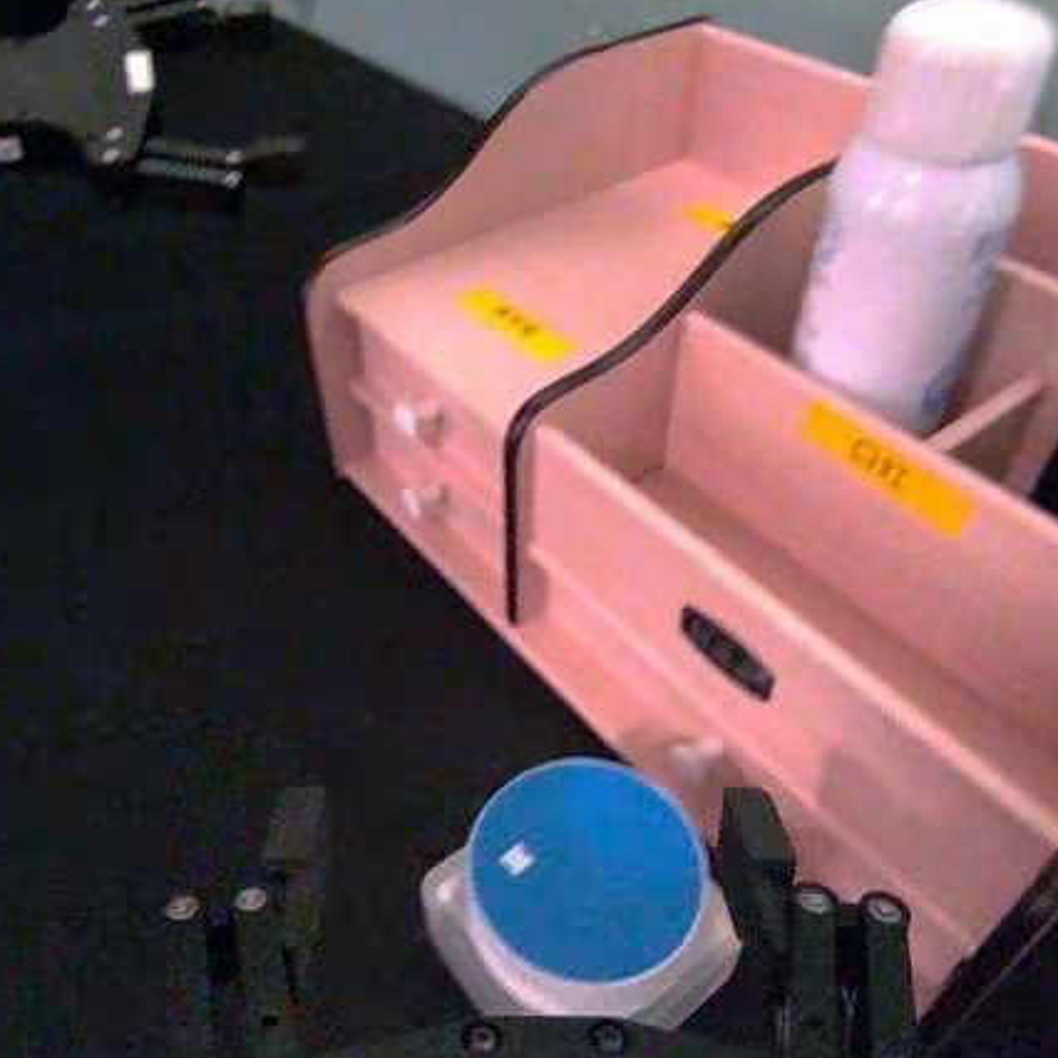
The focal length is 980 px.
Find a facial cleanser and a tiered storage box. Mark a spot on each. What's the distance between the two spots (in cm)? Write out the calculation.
Facial cleanser: pixel (925, 209), depth ≈ 22.6 cm
Tiered storage box: pixel (560, 336), depth ≈ 32.0 cm
Offset across the image ≈ 7.8 cm
Depth offset = 32.0 - 22.6 = 9.4 cm
Total distance = √(offset across the image² + depth offset²) = √(7.8² + 9.4²) = 12.2 cm
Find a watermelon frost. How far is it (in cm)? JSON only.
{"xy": [584, 890], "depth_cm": 21.4}
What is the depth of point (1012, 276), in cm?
26.3
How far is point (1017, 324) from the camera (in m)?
0.266
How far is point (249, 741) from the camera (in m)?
0.309
